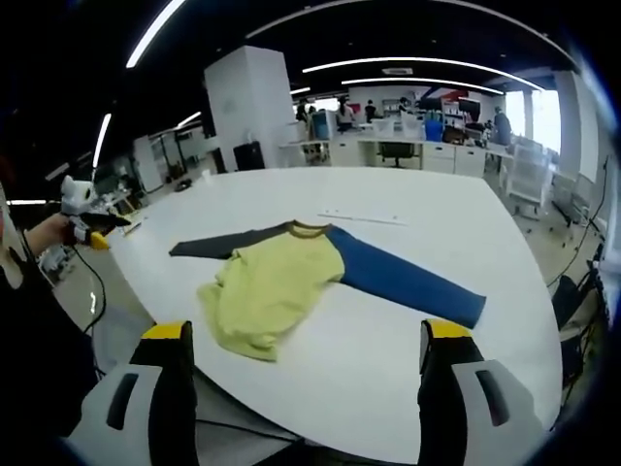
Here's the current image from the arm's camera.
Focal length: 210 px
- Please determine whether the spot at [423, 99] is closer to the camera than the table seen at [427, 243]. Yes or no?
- No.
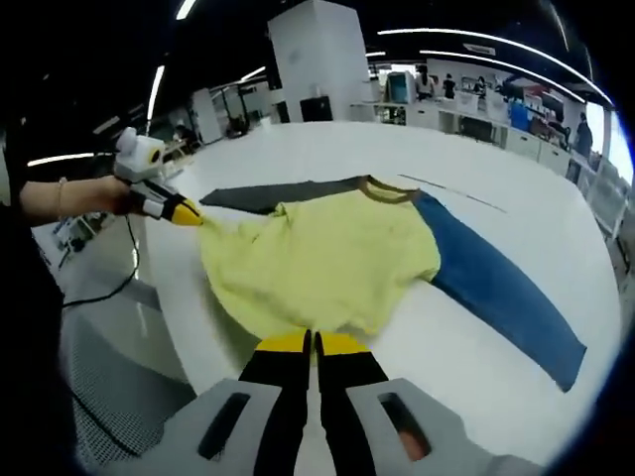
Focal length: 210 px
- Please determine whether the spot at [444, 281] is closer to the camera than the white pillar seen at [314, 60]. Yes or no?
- Yes.
